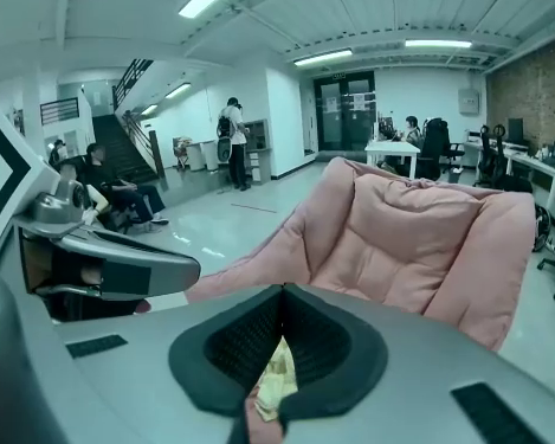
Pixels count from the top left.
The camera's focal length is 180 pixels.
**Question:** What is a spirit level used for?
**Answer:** Checking whether a surface is level or upright

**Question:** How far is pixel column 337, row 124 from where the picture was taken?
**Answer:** about 14.1 ft

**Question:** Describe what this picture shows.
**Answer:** A wide-angle view past a gripper's dark jaws shows a pink padded chair in a bright, open office with desks, a staircase and several people sitting or standing.

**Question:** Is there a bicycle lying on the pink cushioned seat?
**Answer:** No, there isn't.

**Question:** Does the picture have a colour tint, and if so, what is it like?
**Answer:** Yes, the whole picture has a cool, greenish-blue tint.

